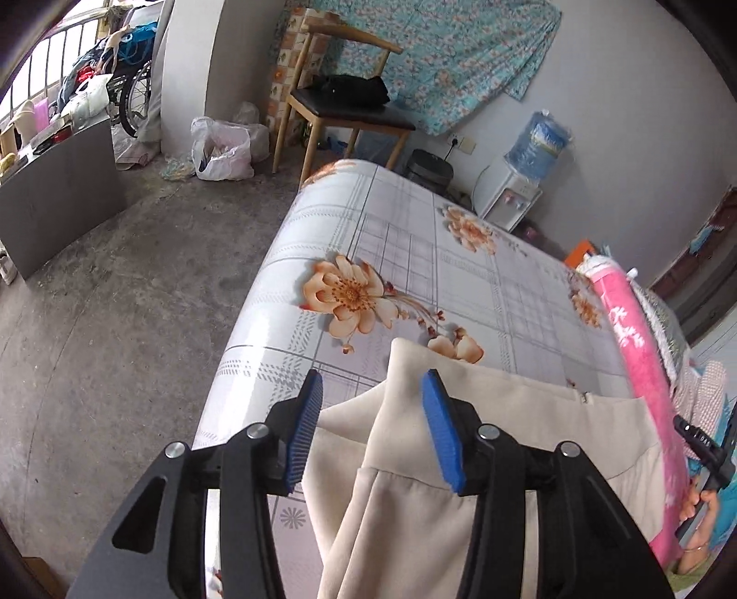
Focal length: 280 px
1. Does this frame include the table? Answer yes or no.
Yes.
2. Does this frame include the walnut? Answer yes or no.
No.
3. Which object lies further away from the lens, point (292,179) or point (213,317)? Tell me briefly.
Point (292,179), by depth.
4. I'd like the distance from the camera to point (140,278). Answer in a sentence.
I'd say 65.1 cm.
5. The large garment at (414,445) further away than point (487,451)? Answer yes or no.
Yes.
